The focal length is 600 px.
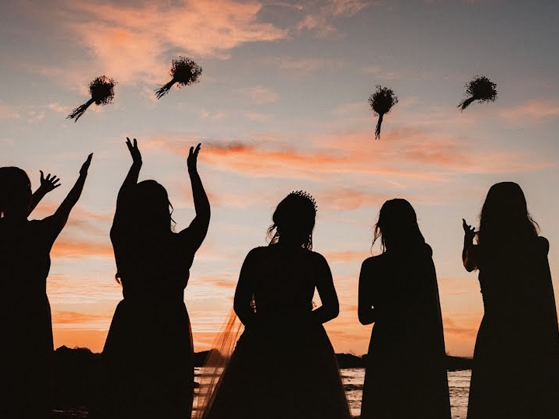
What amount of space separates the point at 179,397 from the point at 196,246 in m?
1.32

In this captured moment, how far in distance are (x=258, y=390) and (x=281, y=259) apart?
4.22 feet

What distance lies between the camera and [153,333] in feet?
16.8

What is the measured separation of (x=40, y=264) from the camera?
18.0ft

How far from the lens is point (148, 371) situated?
515 centimetres

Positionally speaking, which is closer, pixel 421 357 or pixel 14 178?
pixel 14 178

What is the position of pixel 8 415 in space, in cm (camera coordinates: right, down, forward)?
(-246, 187, 542)

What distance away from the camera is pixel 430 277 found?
6.65m

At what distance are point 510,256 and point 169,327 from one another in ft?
13.7

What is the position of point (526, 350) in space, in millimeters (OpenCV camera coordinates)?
(2878, 1639, 7043)

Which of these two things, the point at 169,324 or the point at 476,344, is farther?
the point at 476,344

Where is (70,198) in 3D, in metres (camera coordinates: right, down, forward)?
(-1.92, -0.10, 5.49)

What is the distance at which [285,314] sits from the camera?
18.8ft

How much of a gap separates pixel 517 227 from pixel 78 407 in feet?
75.6

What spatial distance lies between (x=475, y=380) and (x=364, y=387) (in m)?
1.45

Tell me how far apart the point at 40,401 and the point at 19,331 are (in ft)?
2.22

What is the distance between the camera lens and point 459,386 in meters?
48.4

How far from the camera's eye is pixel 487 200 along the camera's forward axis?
7.12 metres

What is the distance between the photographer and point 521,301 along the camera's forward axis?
712 cm

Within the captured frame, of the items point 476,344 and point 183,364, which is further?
point 476,344

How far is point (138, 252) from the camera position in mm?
5112
